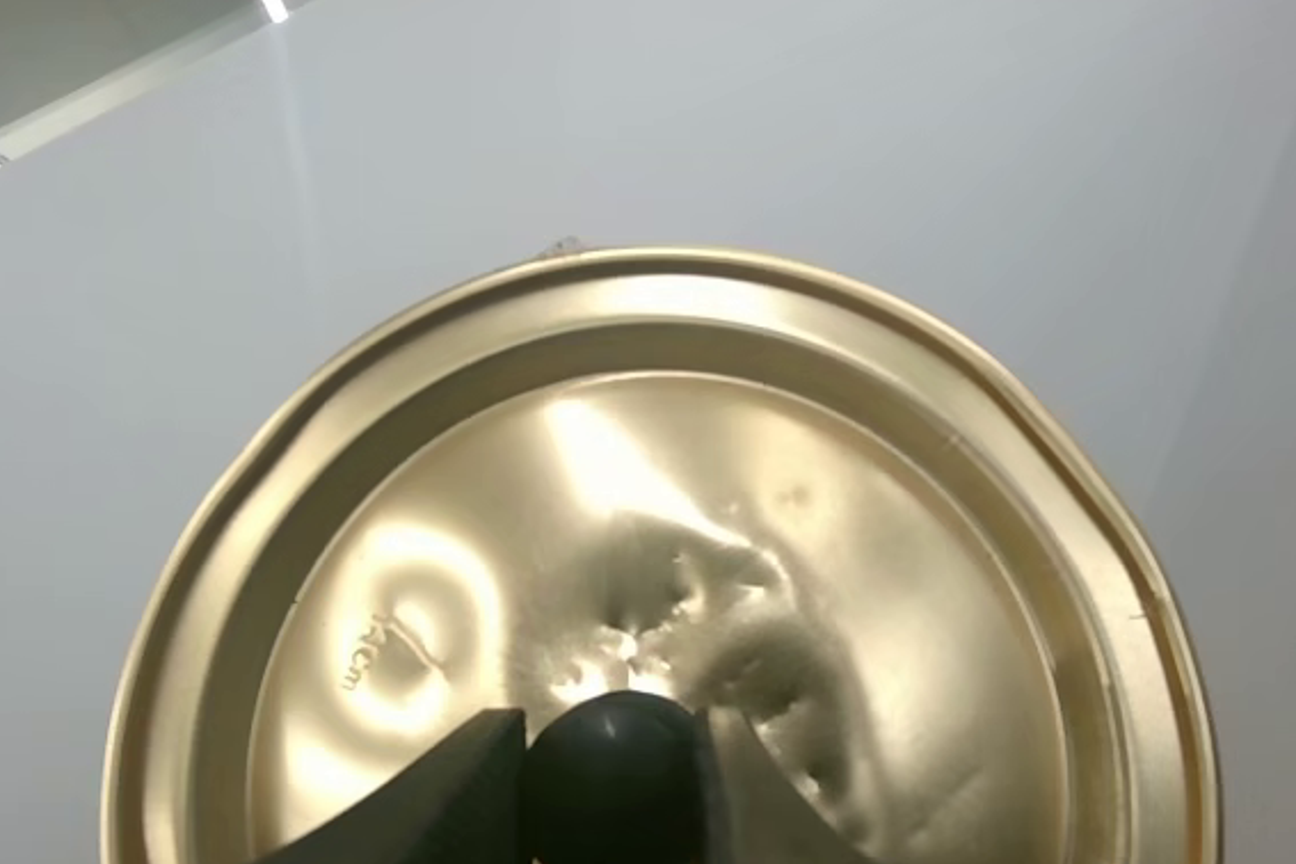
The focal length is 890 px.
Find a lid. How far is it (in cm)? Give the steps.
Location: (698, 476)
Endpoints: (179, 545), (1200, 700)
Span in pixels = √((1200 − 179)² + (700 − 545)²) = 1033 px
Physical span ≈ 15.6 cm
Distance from the camera = focal length × physical span ÷ span in pixels = 890 × 15.6 ÷ 1033 = 13.4 cm
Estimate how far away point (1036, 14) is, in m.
0.46
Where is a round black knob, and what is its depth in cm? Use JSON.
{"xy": [611, 789], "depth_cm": 11.8}
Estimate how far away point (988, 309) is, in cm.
46.4
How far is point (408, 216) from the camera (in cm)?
40.0
